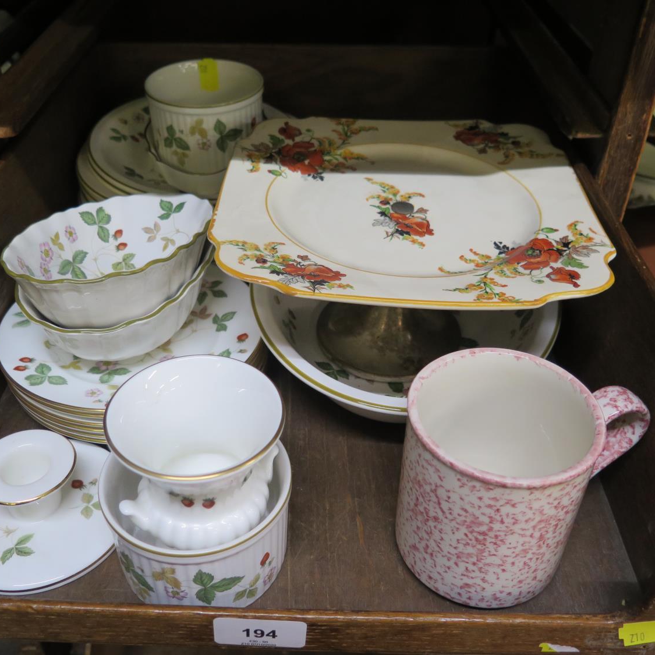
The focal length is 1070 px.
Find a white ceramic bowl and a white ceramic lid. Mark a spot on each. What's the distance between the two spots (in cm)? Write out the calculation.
White ceramic bowl: at (109, 258), depth ≈ 65.2 cm
White ceramic lid: at (27, 542), depth ≈ 53.5 cm
Gap across the image ≈ 15.1 cm
Depth gap = 65.2 - 53.5 = 11.7 cm
Total distance = √(gap across the image² + depth gap²) = √(15.1² + 11.7²) = 19.1 cm
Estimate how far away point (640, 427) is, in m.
0.526
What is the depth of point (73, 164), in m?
0.749
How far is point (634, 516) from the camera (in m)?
0.534
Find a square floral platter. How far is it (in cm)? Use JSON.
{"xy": [408, 216], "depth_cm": 62.3}
